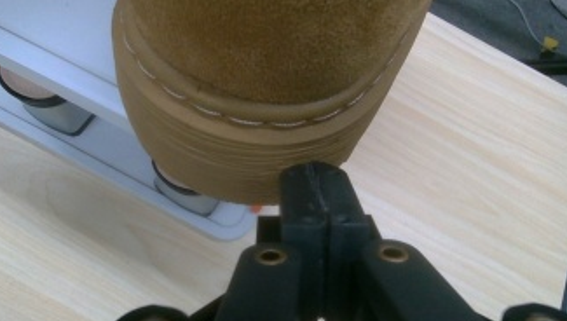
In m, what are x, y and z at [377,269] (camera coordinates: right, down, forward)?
(0.017, 0.020, 0.069)

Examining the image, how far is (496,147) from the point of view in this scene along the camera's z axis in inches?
14.65

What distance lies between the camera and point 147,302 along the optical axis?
0.898 feet

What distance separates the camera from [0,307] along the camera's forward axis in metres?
0.255

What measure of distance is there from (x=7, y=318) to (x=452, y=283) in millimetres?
341

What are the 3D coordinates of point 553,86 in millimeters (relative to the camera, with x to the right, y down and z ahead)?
(288, -79, 410)

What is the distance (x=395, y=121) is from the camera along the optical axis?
1.184 feet

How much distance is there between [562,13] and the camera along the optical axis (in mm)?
1366

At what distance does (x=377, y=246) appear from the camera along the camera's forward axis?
0.250 ft

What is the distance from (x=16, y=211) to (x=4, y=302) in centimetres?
6.4

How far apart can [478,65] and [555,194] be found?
14.8cm

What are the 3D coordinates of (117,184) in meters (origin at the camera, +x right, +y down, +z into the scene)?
(-0.126, 0.018, 0.284)

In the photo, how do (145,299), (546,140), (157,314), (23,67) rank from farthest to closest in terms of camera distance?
1. (546,140)
2. (145,299)
3. (23,67)
4. (157,314)

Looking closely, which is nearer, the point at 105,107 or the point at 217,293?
the point at 105,107

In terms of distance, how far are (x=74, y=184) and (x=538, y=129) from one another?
0.434 m

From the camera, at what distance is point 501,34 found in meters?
1.280

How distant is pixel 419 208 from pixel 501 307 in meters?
0.107

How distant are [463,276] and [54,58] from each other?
33.3 centimetres

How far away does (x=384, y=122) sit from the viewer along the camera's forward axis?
0.358 metres

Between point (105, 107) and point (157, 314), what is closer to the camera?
point (157, 314)

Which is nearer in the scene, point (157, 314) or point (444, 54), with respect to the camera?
point (157, 314)

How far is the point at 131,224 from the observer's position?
0.947 ft

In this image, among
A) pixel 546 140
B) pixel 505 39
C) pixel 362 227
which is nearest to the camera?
pixel 362 227
